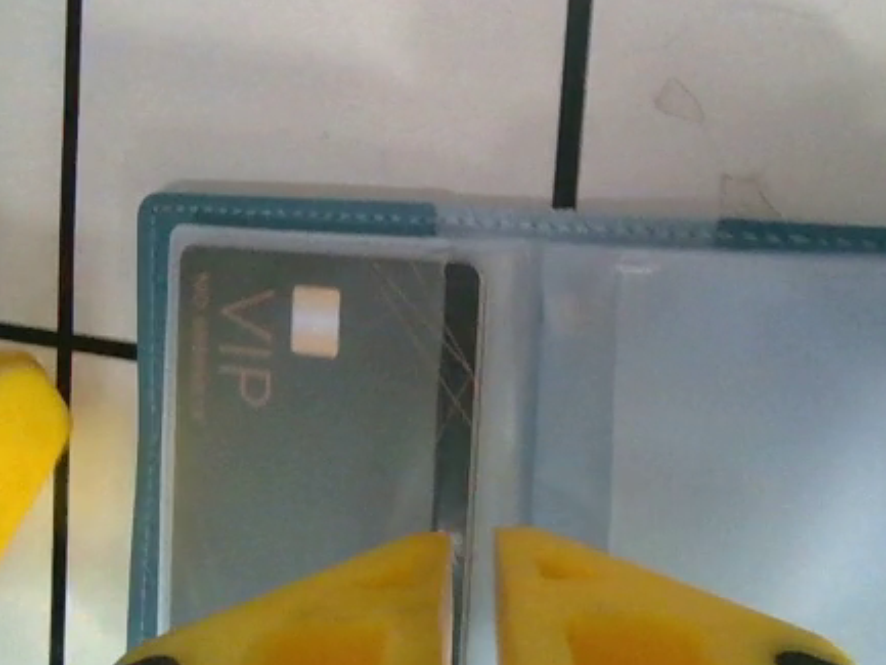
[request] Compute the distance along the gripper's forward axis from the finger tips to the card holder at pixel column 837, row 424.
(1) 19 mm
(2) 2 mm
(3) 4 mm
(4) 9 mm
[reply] 1
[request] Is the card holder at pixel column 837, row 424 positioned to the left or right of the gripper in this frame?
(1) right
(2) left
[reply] 1
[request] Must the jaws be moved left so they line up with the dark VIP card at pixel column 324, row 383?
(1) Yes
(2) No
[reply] 1
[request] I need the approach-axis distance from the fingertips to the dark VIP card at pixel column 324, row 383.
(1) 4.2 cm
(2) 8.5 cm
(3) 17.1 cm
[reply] 1
